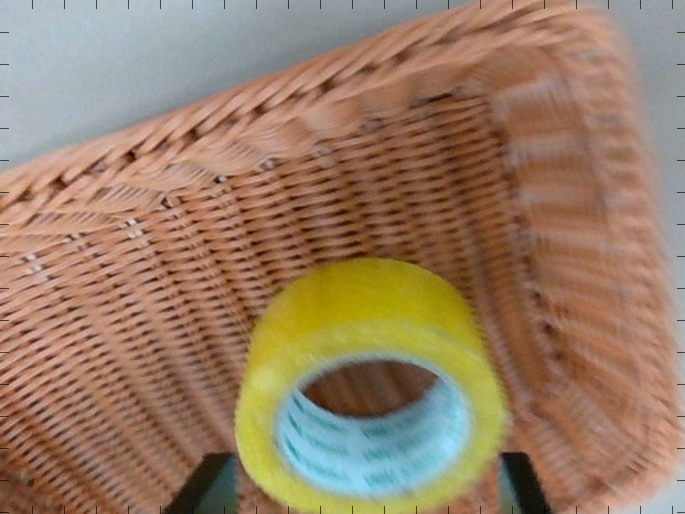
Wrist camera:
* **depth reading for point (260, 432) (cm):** 24.1
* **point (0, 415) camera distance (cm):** 29.6
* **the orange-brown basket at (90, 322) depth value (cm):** 27.6
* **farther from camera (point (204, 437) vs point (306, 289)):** point (204, 437)
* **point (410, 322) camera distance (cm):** 22.5
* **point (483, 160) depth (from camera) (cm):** 25.3
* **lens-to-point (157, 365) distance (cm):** 29.0
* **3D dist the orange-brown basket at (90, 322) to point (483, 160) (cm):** 18.6
